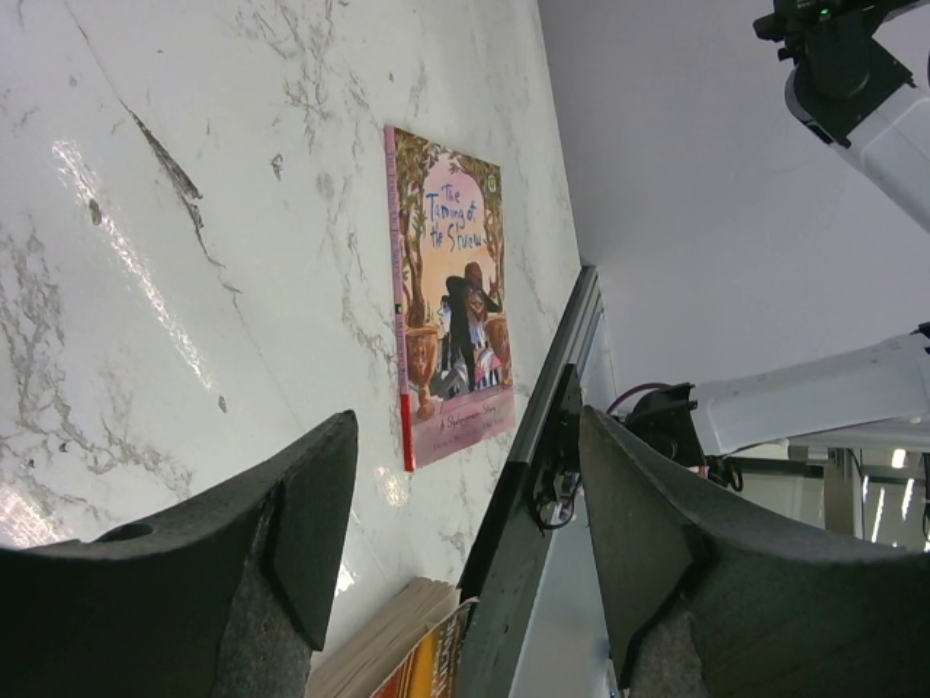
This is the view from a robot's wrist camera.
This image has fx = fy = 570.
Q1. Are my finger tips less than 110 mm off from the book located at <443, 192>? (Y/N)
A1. N

